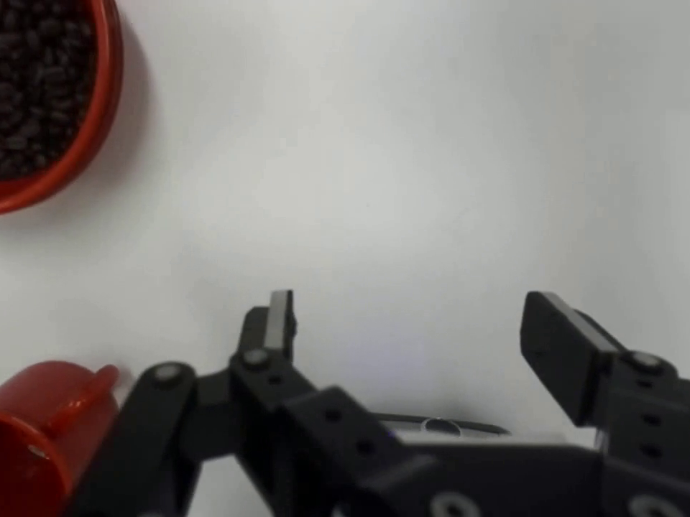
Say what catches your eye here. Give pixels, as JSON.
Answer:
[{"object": "knob", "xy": [440, 426]}]

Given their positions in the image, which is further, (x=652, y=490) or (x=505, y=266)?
(x=505, y=266)

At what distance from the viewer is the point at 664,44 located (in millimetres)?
304

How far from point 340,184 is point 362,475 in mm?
253

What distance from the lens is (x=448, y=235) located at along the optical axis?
12.90 inches

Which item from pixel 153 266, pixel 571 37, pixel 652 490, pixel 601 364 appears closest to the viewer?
pixel 652 490

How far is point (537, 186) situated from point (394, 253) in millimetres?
92

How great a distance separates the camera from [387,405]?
0.353 metres

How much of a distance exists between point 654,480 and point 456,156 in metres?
0.255

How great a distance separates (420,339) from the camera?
0.343m

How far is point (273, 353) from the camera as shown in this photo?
122 mm

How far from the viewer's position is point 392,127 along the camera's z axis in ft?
1.030

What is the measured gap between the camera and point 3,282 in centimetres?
33.7

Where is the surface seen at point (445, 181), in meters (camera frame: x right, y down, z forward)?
(0.060, -0.046, 0.320)

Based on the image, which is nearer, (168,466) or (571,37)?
(168,466)

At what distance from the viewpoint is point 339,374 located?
0.349 metres

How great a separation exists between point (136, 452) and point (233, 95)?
26.1cm

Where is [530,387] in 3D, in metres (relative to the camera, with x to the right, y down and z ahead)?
(0.120, 0.084, 0.350)
